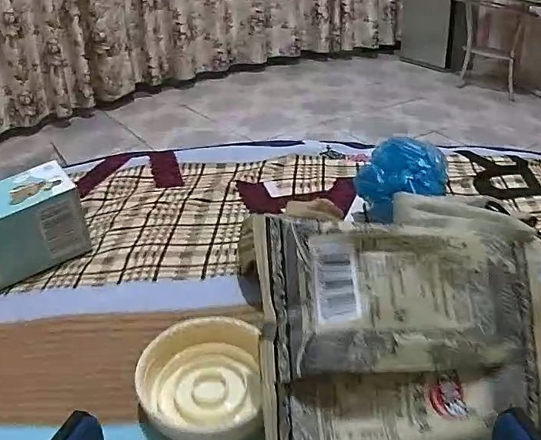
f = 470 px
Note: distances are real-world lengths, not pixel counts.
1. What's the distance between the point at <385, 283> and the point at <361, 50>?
10.1 ft
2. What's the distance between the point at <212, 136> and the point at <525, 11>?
6.0 ft
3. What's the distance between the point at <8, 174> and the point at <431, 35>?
7.7 ft
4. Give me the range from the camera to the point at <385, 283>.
0.6 ft
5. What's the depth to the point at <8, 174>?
5.4 ft
